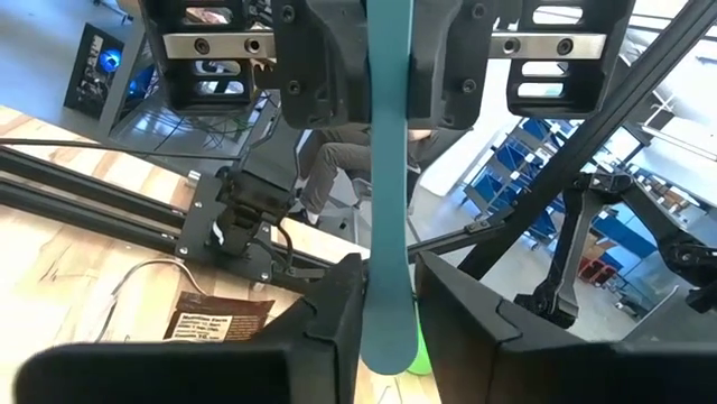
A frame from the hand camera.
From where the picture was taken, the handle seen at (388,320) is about 10.2 centimeters away.
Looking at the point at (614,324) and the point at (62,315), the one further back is the point at (614,324).
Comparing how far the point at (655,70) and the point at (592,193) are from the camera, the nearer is the point at (655,70).
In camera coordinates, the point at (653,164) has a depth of 433.2 centimeters.
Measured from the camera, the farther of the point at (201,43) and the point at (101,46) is the point at (101,46).
